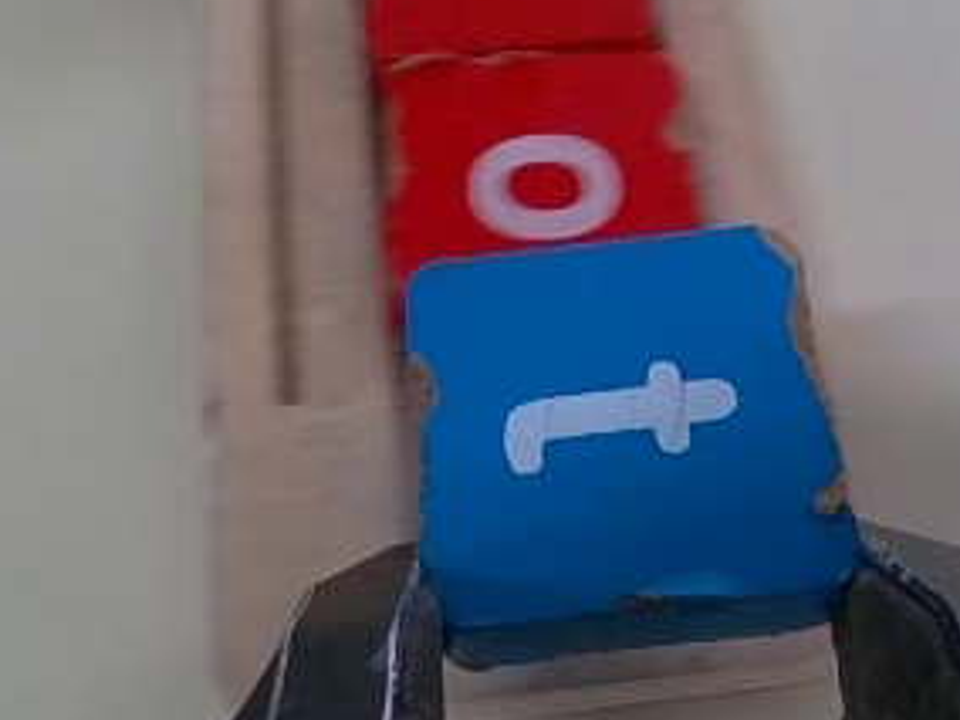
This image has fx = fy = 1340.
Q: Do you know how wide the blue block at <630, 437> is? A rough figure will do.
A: ~3 centimeters
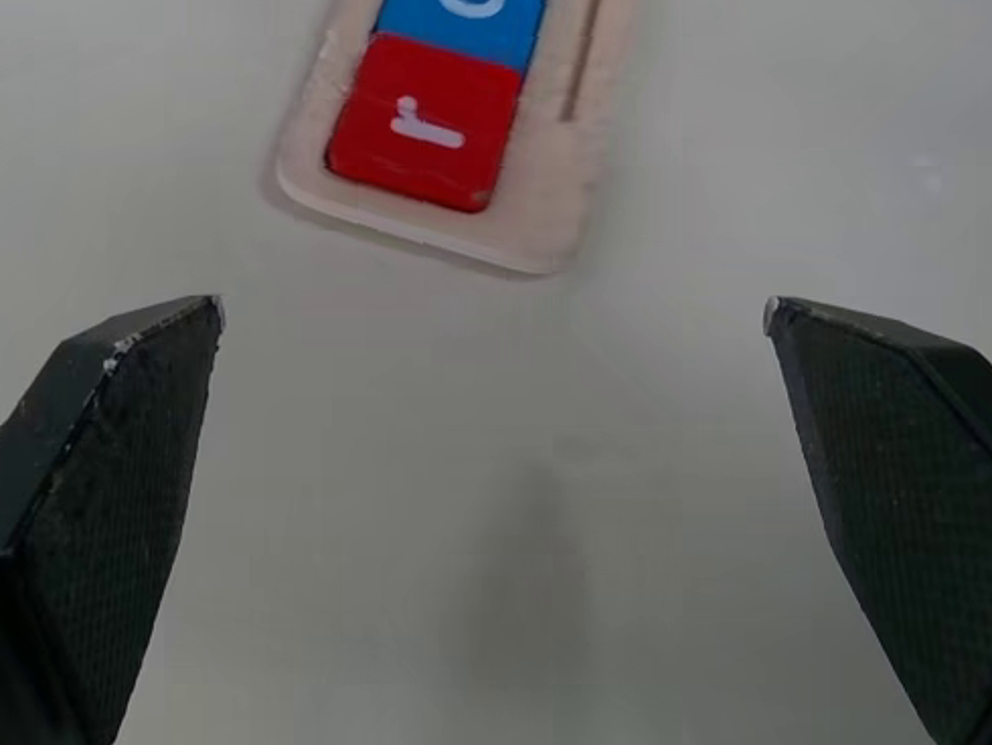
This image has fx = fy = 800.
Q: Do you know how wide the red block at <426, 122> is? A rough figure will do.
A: ~3 centimeters
